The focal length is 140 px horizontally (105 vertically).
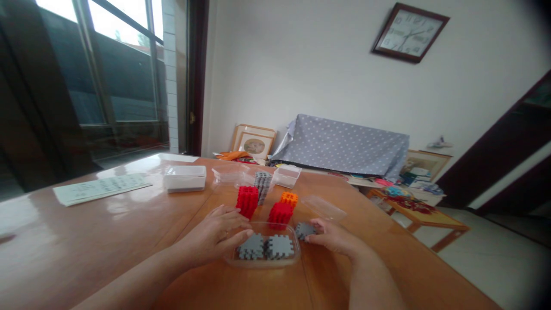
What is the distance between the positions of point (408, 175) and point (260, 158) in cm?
220.0

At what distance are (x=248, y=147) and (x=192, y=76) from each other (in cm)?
99.1

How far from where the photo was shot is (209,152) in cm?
187.4

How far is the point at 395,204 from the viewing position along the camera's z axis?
1307 millimetres

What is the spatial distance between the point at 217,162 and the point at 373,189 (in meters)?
1.711

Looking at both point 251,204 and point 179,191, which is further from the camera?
point 179,191

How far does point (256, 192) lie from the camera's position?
38.1 cm

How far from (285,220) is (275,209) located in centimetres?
5.4

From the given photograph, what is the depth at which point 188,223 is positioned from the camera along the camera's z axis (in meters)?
0.377

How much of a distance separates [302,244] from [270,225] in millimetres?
111

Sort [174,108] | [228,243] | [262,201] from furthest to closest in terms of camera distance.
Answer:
[174,108]
[262,201]
[228,243]

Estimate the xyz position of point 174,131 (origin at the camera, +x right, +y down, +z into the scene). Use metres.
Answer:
(-1.058, -0.375, 1.427)

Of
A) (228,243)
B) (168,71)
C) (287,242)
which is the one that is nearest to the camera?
(228,243)

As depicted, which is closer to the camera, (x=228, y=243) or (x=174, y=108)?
(x=228, y=243)

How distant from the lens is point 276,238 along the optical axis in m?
0.336

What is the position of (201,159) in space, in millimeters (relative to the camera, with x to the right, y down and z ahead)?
(-458, 7, 832)

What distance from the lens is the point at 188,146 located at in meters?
1.477

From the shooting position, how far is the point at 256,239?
0.332 m

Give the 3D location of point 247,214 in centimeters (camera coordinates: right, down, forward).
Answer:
(-8.5, 21.2, 39.3)

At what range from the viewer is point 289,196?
46.7 centimetres

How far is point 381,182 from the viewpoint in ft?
5.651

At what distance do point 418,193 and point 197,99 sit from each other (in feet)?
9.363
